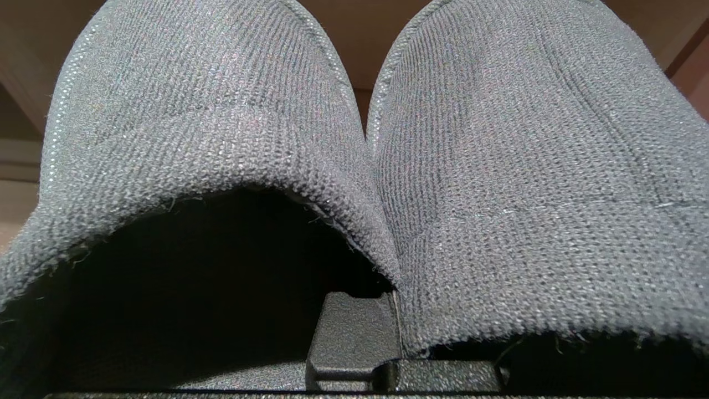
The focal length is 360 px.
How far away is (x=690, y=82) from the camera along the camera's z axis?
547 millimetres
